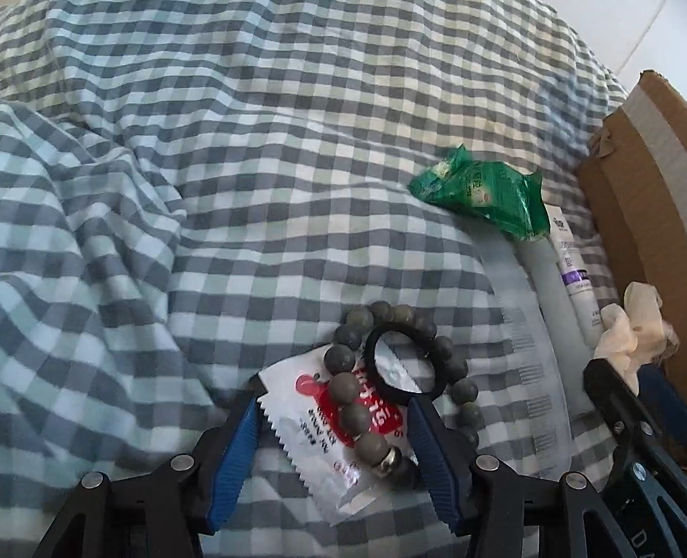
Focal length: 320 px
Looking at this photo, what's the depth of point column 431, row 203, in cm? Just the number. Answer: 17.5
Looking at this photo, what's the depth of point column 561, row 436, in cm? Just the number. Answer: 11.7
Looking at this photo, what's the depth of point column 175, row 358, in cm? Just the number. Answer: 9.4
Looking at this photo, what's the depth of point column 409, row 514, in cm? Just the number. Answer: 8.4
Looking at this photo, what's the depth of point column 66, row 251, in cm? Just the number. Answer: 8.2
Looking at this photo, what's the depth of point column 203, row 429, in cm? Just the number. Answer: 8.9
